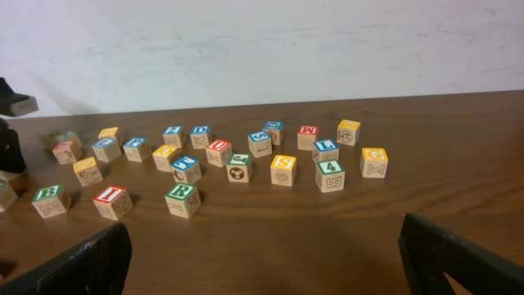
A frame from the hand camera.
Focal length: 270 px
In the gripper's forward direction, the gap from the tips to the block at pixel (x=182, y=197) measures 19.2cm.
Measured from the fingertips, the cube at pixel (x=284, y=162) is 27.0cm away.
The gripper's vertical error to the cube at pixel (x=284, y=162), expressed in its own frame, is 10.0cm down.
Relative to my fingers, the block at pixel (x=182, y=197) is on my left.
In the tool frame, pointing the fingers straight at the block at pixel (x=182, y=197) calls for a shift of 9.3cm to the left and 11.8cm down.
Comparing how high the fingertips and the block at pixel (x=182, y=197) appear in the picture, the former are lower.
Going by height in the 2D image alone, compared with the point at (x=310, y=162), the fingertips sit lower.
